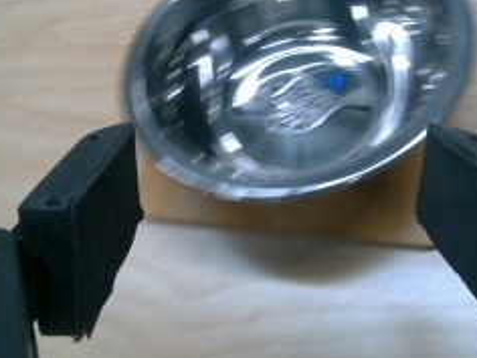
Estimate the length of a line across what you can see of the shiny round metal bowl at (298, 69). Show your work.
Actual size ≈ 13.4 cm
Edge pixels: (129, 92), (472, 35)
Size in the image = sqrt((472 - 129)^2 + (92 - 35)^2) = 348 px
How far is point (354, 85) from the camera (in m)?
0.198
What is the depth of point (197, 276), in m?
0.180
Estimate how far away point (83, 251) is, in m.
0.071
